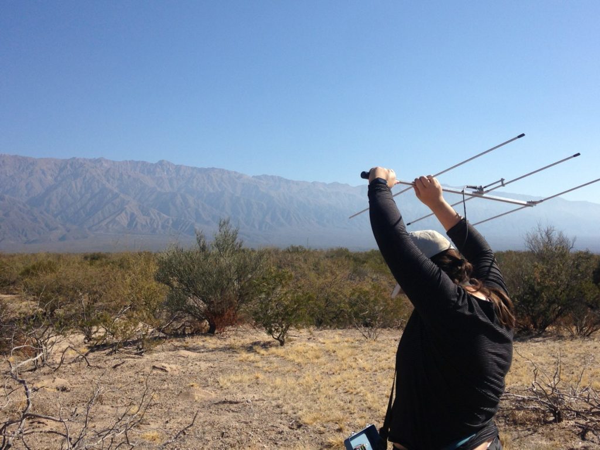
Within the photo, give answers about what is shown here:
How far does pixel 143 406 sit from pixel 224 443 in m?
1.54

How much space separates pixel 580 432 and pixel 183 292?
855 cm

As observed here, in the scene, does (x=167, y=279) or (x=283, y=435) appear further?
(x=167, y=279)

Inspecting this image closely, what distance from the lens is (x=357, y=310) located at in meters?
12.0

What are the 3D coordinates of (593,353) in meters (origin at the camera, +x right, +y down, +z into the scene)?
(5.84, 2.54, 8.36)

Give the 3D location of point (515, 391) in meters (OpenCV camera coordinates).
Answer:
(3.06, 2.35, 5.96)

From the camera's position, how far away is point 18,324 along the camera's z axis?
23.4 feet

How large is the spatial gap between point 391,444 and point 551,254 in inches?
510

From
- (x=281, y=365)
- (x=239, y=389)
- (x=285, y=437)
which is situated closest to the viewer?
(x=285, y=437)

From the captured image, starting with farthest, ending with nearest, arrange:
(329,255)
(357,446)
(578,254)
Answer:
(329,255) > (578,254) > (357,446)

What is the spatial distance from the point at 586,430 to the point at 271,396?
149 inches

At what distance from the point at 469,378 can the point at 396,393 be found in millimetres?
292

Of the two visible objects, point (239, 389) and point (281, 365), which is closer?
point (239, 389)

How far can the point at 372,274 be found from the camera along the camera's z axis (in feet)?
65.7

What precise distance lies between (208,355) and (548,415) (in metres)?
5.80

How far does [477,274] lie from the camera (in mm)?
1904

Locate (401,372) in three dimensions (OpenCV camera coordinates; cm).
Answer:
(39, 56, 160)

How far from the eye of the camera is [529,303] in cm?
1128

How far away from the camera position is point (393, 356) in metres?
8.38

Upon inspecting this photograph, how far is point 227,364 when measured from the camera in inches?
305

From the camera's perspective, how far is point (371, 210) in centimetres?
154

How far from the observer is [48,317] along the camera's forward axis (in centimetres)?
819

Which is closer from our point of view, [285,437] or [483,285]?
[483,285]
